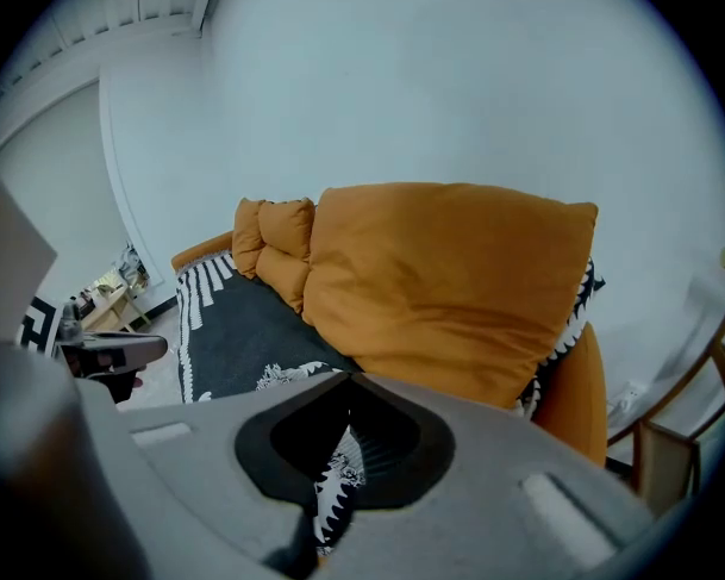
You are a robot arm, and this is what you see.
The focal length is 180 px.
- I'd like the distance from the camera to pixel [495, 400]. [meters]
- 0.169 meters.
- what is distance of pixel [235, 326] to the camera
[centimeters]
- 48.0 centimeters.
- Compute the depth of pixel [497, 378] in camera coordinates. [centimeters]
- 17.1 centimeters.
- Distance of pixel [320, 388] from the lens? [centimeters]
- 8.6 centimeters.
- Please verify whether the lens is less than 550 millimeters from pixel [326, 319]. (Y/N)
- Y.
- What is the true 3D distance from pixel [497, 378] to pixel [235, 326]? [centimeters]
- 63.2 centimeters.
